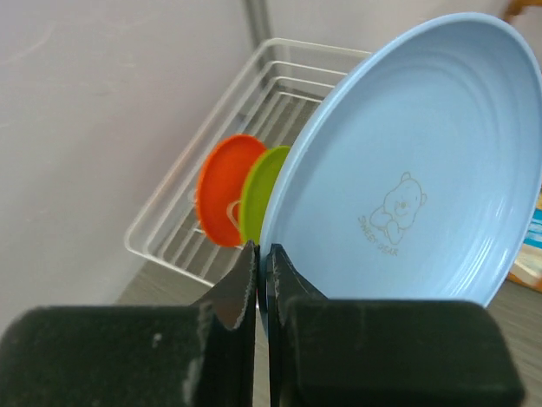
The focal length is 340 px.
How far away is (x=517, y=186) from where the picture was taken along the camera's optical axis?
0.213m

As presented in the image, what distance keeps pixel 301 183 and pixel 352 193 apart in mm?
36

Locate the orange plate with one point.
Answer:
(221, 201)

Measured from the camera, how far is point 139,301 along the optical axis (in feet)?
1.563

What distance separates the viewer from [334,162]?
0.521 feet

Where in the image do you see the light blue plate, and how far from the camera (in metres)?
[420, 171], 0.190 metres

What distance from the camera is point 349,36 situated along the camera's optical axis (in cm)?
50.0

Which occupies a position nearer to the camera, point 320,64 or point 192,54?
point 192,54

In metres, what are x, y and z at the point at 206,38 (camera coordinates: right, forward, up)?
(-0.089, 0.475, 0.230)

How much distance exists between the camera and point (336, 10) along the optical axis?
47.8cm

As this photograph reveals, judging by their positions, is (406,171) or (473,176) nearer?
(406,171)

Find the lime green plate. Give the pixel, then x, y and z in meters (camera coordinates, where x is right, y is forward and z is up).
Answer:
(259, 193), at (-0.013, 0.394, 0.012)

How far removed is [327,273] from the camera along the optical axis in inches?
6.98

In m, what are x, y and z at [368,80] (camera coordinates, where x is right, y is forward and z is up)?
(0.041, 0.143, 0.052)

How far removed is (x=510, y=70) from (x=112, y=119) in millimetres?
382

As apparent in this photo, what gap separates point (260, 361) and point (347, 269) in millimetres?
281

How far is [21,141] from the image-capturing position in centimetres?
32.2

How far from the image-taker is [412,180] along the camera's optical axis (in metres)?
0.190

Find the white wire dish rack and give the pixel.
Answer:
(181,233)

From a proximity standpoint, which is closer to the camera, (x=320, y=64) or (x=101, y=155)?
(x=101, y=155)

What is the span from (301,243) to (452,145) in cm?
10.8
